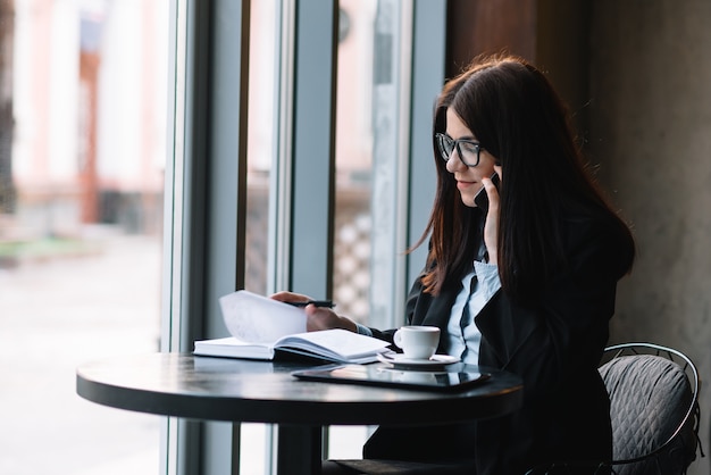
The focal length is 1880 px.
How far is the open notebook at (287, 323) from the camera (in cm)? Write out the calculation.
Endpoints: (196, 341), (378, 354)
Physical size ≈ 32.4 cm
Size in the image = √((378 − 196)² + (354 − 341)²) = 182 px
Distance = focal length × physical size ÷ size in the image = 1880 × 32.4 ÷ 182 = 334.7 cm
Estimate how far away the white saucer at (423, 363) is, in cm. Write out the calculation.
Endpoints: (379, 361), (460, 363)
Physical size ≈ 13.9 cm
Size in the image = √((460 − 379)² + (363 − 361)²) = 81 px
Distance = focal length × physical size ÷ size in the image = 1880 × 13.9 ÷ 81 = 322.6 cm
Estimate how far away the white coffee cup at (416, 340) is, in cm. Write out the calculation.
Endpoints: (393, 341), (439, 341)
Physical size ≈ 7.9 cm
Size in the image = 439 − 393 = 46 px
Distance = focal length × physical size ÷ size in the image = 1880 × 7.9 ÷ 46 = 322.9 cm
